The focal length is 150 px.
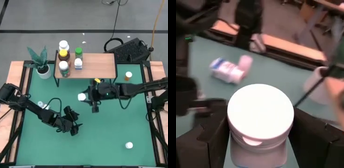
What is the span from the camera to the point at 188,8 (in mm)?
174

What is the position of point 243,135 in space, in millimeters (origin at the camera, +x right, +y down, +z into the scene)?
(-8, 25, 73)

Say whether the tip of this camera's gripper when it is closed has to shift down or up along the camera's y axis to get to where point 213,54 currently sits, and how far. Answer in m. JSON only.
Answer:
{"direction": "up", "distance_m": 0.109}

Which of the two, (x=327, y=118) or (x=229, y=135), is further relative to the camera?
(x=327, y=118)

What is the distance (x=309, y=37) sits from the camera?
9.443ft

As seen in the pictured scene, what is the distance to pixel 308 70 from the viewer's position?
58.5 centimetres

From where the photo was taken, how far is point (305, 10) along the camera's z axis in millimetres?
3383

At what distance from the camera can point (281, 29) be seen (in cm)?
272.5

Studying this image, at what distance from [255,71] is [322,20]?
11.642ft

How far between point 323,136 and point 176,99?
0.151m

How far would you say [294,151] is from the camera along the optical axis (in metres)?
0.092

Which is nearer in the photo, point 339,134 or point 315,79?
point 339,134

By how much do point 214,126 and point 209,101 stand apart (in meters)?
0.170

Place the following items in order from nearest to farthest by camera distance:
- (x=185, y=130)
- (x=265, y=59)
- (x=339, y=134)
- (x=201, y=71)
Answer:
(x=339, y=134) → (x=185, y=130) → (x=201, y=71) → (x=265, y=59)

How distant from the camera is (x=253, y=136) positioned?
0.072 m

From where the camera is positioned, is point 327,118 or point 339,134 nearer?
point 339,134

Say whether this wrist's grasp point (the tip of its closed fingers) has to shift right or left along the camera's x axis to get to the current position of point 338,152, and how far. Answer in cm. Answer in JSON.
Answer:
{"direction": "right", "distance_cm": 3.1}

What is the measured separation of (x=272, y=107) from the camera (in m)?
0.086

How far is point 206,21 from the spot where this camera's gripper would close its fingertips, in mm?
156

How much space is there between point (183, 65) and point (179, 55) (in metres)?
0.014

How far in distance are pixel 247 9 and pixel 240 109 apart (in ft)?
1.320

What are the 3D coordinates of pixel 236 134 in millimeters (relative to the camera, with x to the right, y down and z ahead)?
(-13, 27, 78)

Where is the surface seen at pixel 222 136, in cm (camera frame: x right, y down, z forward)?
(-2.0, 2.8, 7.9)

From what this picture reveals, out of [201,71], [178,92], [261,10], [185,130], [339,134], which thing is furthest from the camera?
[261,10]

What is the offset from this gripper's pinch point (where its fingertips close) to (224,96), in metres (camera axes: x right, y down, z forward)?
(-0.087, 0.012, 0.261)

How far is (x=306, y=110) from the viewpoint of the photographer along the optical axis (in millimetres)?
443

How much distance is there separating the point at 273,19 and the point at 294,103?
2763 mm
